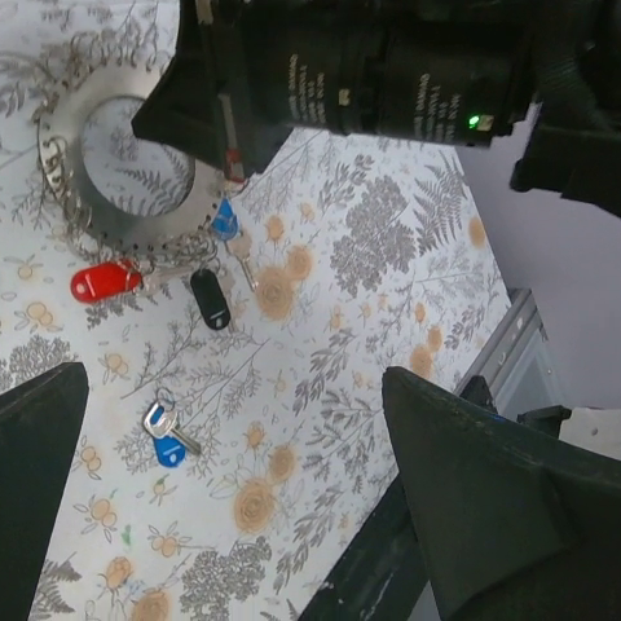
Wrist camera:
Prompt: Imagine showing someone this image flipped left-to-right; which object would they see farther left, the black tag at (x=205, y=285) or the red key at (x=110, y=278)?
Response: the black tag

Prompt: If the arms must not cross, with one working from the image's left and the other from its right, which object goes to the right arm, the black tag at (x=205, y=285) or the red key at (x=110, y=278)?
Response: the black tag

